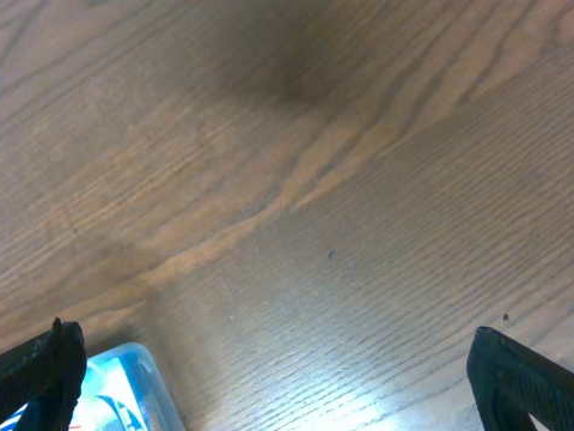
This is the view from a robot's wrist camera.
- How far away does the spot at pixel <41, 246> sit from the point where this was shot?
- The estimated depth of the spot at pixel <41, 246> from the camera is 0.331 metres.
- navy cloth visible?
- nope
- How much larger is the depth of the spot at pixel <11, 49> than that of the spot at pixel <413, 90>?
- The depth gap between the spot at pixel <413, 90> and the farther spot at pixel <11, 49> is 0.057 metres.
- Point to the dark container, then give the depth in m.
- I'd need a view that shows the dark container, and this one doesn't.
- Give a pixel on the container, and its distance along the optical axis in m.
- <130, 383>, 0.276 metres
